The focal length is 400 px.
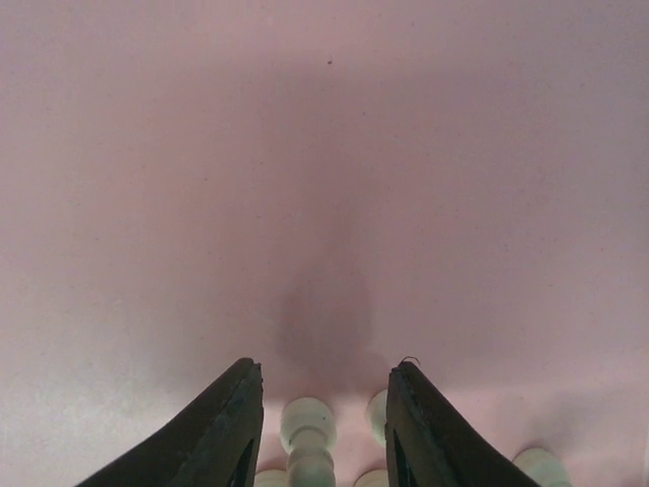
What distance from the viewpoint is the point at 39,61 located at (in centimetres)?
9.4

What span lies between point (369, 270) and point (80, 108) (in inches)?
3.29

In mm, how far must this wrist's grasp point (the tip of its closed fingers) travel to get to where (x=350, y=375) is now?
19

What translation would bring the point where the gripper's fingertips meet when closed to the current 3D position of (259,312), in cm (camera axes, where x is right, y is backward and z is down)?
(-1.9, -1.2, -1.5)

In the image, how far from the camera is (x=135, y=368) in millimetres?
105

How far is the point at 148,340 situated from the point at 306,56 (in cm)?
8.5

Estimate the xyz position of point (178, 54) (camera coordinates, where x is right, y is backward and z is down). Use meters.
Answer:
(-0.036, -0.097, -0.046)

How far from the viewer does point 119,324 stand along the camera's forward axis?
10.4cm

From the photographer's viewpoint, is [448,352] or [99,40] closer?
[99,40]

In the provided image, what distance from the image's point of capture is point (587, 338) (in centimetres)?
12.0

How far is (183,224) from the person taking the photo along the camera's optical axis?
0.336ft

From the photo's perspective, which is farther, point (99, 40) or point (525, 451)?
point (525, 451)

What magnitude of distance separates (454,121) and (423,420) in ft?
0.255

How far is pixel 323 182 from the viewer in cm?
10.5

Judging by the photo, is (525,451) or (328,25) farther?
(525,451)

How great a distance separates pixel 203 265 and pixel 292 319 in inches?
1.10

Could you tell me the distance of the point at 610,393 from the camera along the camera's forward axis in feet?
0.403

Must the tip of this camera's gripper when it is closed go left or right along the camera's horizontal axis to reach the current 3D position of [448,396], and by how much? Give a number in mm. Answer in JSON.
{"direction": "right", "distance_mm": 35}

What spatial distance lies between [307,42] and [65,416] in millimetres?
117

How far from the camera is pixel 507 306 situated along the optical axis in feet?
0.378

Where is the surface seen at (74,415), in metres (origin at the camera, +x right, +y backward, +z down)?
(-0.067, -0.105, 0.046)

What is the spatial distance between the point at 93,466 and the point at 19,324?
0.143ft

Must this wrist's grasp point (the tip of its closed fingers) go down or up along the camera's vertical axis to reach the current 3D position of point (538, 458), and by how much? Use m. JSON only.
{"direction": "down", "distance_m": 0.031}

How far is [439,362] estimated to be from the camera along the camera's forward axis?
0.378 ft

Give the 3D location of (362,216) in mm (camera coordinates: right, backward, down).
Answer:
(10, -107, -7)
